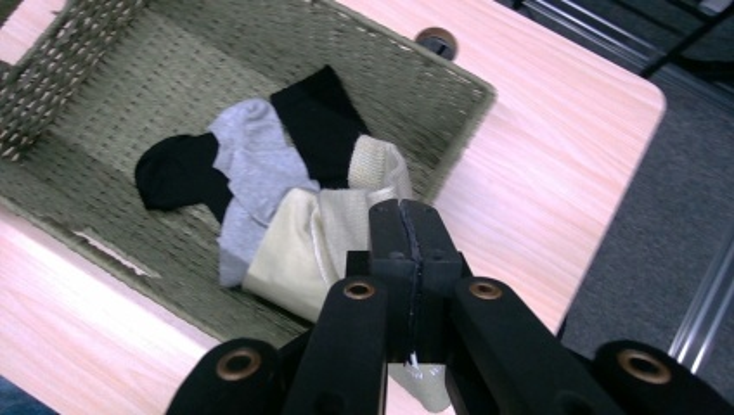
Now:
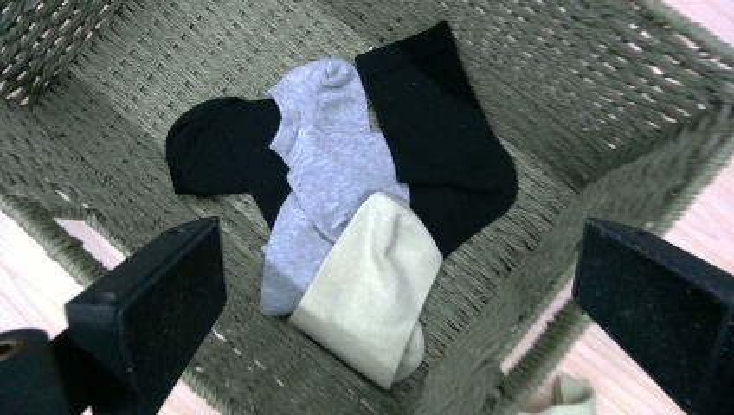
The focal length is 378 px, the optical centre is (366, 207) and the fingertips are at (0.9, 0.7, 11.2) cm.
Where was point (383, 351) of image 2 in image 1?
[312, 298]
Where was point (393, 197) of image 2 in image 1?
[307, 190]
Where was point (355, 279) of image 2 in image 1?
[286, 250]
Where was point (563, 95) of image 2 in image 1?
[412, 106]
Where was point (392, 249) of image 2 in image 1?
[309, 226]
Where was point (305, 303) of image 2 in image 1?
[252, 271]
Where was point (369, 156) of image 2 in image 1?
[287, 164]
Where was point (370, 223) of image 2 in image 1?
[292, 209]
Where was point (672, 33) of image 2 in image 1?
[440, 66]
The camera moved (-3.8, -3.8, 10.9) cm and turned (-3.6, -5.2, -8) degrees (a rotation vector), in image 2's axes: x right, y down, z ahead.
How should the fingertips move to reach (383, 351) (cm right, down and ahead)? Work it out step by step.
In image 1: (312, 298)
Lens distortion: small
Corrected for the turn = (312, 298) rotated by (3.6, 5.2, 8) degrees = (337, 267)
Parallax in y = 267 - 351 = -84 px
Pixels from centre = 267 - 207 = 60 px
Depth = (focal length × move down - pixels from centre × move ahead) / parallax = (378 × (-3.8) - 60 × 10.9) / (-84) = (-1436.4 - 654) / (-84) = -2090.4 / (-84) = 24.9 cm
Right of the camera = (x - centre x) × depth / focal length = (383 - 366) × 24.9 / 378 = 1.1 cm
Down from the camera = (y - centre y) × depth / focal length = (351 - 207) × 24.9 / 378 = 9.5 cm
From the fingertips = (right, down, depth) - fingertips = (1.1, 9.5, 24.9) - (0.9, 0.7, 11.2) = (0.2, 8.8, 13.7) cm
Would closing now pinch that exact spot? no
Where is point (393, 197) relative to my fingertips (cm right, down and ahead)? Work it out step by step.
In image 1: (307, 190)
Lens distortion: small
Corrected for the turn = (307, 190) rotated by (3.6, 5.2, 8) degrees = (346, 161)
Parallax in x = 346 - 393 = -47 px
Pixels from centre = 346 - 366 = -20 px
Depth = (focal length × move right - pixels from centre × move ahead) / parallax = (378 × (-3.8) - (-20) × 10.9) / (-47) = (-1436.4 - (-218)) / (-47) = -1218.4 / (-47) = 25.9 cm
Right of the camera = (x - centre x) × depth / focal length = (393 - 366) × 25.9 / 378 = 1.8 cm
Down from the camera = (y - centre y) × depth / focal length = (197 - 207) × 25.9 / 378 = -0.7 cm
From the fingertips = (right, down, depth) - fingertips = (1.8, -0.7, 25.9) - (0.9, 0.7, 11.2) = (0.9, -1.4, 14.7) cm
Would closing now pinch that exact spot? no
